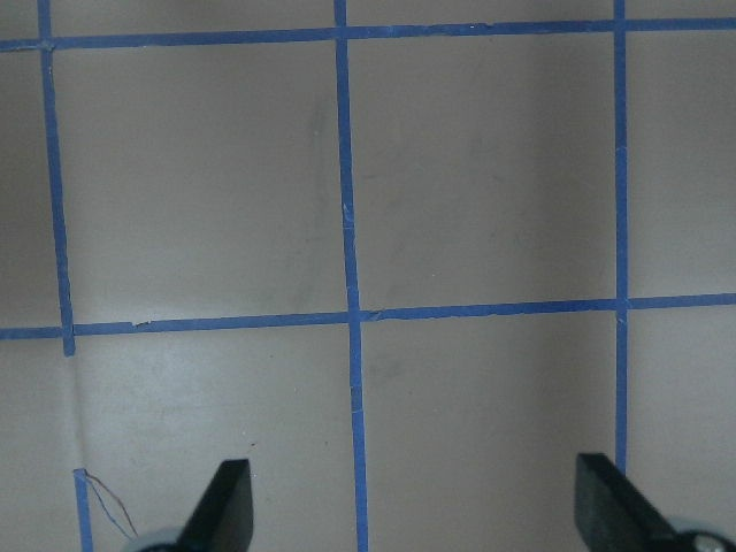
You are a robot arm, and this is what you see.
Depth estimate for the spot at <450, 485>, please. Tell me briefly.
Depth: 48.3 cm.
Depth estimate for the spot at <405, 196>, please. Tell me briefly.
Depth: 45.7 cm.
Depth estimate for the spot at <128, 496>, please. Tell me briefly.
Depth: 47.3 cm.
Depth estimate for the spot at <194, 281>, please. Tell me briefly.
Depth: 45.8 cm.
Depth estimate for the spot at <625, 190>, please. Tell me briefly.
Depth: 46.3 cm.
Depth estimate for the spot at <239, 83>, please. Tell me briefly.
Depth: 44.4 cm.
How far does the spot at <675, 278> lie from the point of view of this shot? Answer in a sentence.
It's about 47.3 cm away.
